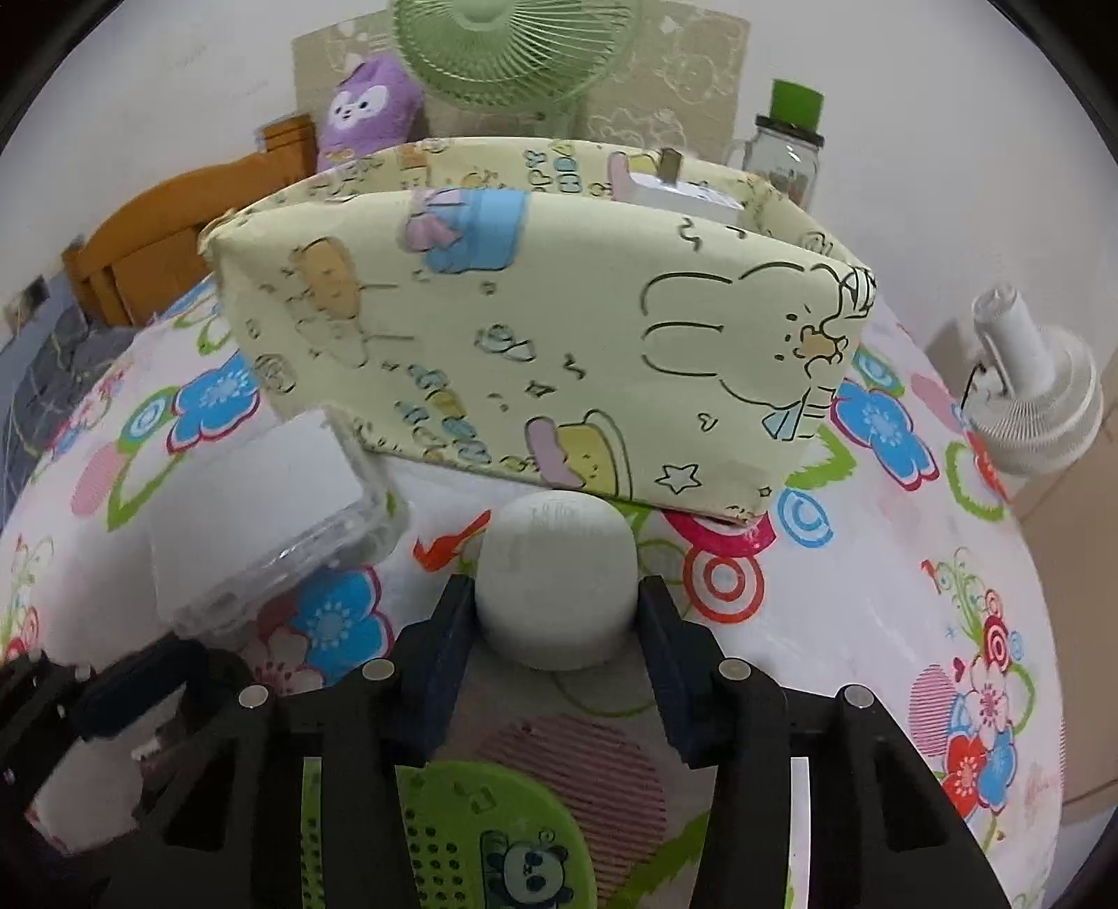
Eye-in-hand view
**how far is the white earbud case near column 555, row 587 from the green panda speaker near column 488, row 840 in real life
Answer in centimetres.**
6.9 cm.

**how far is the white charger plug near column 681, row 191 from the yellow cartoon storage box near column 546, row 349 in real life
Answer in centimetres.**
9.9 cm.

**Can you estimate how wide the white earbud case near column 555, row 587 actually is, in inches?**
1.7 in.

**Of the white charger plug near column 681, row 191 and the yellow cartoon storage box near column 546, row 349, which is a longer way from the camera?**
The white charger plug.

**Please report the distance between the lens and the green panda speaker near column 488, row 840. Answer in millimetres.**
76 mm.

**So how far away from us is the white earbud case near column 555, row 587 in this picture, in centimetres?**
10.7 cm.

